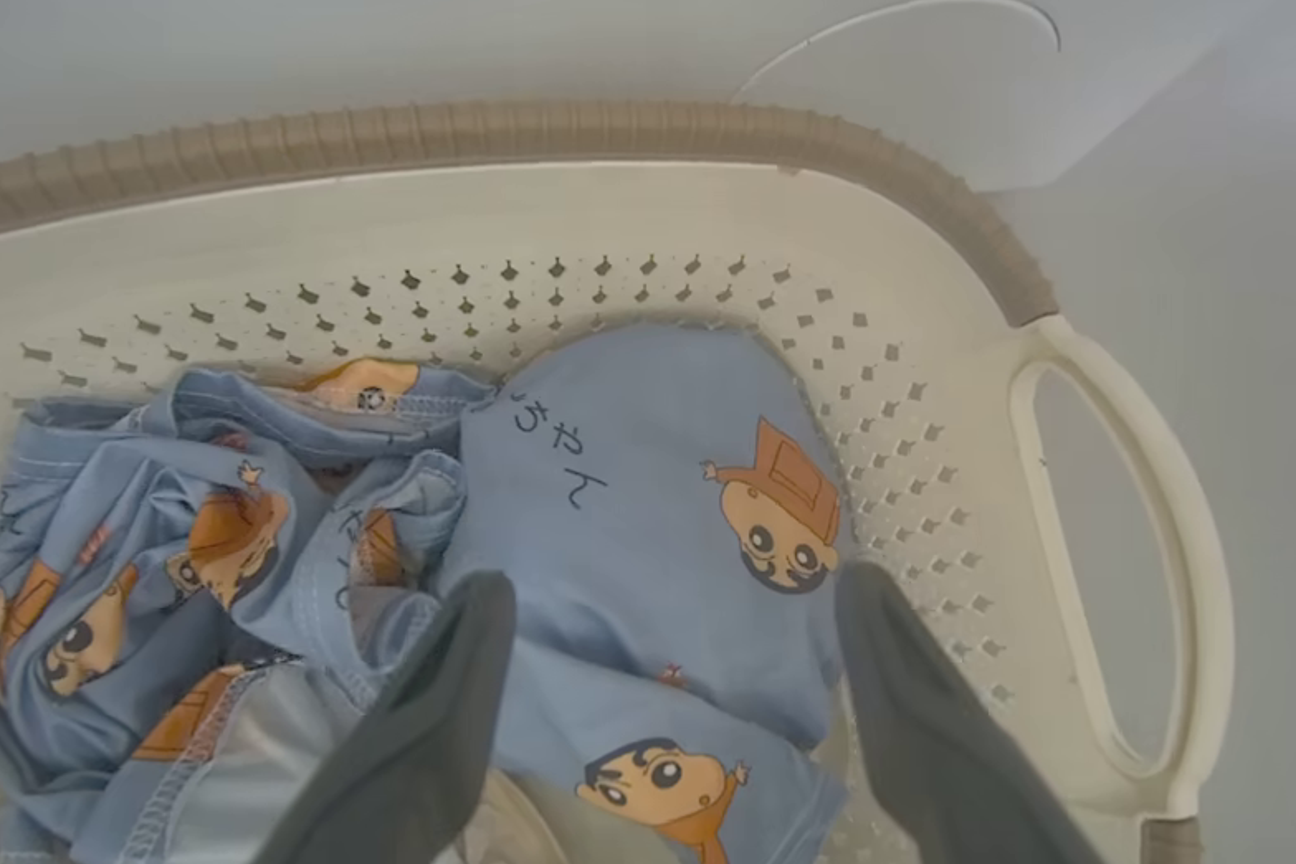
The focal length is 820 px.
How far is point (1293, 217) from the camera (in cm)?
37.6
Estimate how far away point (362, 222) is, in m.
0.179
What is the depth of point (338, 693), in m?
0.212
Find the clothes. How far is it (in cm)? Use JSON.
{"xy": [648, 531], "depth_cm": 20.7}
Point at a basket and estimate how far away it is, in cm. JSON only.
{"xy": [301, 142], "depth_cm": 16.7}
